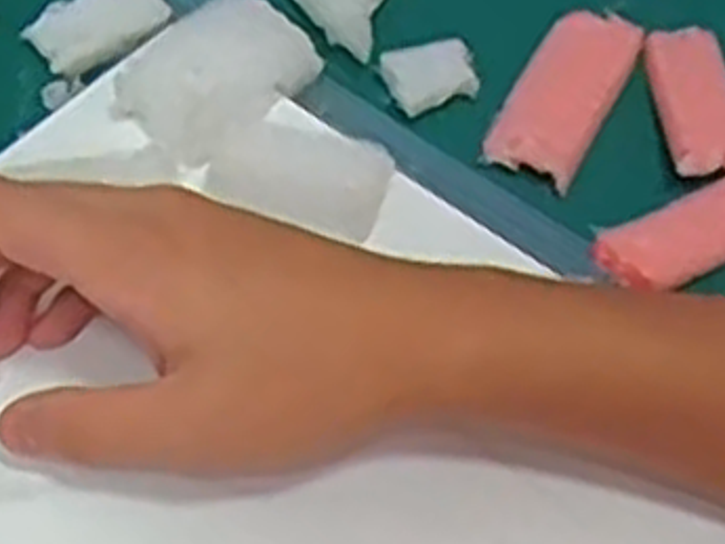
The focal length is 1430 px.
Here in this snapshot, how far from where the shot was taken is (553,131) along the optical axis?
1.600 feet

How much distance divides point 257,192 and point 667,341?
0.141m

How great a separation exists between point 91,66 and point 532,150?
0.518 feet

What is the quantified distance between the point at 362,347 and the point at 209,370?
41 millimetres

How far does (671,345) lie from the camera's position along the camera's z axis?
1.261 feet

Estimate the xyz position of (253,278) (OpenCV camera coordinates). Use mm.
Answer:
(-29, 2, 377)

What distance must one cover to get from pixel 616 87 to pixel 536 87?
28mm

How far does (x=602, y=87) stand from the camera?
1.645 ft

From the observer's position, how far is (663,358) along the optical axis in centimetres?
38.4

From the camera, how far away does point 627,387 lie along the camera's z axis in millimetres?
386

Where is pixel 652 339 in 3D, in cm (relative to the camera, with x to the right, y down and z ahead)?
(7.8, 1.8, 38.5)

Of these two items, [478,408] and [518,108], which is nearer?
[478,408]

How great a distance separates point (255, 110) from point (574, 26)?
133mm

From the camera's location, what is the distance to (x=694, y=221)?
1.528 ft

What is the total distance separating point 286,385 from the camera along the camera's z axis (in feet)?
1.222

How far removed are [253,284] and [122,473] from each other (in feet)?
0.220

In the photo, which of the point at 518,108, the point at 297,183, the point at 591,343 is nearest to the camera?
the point at 591,343

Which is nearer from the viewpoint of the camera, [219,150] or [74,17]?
[219,150]

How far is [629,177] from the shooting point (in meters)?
0.484

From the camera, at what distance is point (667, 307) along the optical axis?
1.277 ft

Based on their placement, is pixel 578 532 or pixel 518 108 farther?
pixel 518 108

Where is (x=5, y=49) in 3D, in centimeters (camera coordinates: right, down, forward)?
(-12.7, -7.9, 50.9)

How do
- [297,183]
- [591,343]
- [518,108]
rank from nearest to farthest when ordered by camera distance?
[591,343]
[297,183]
[518,108]
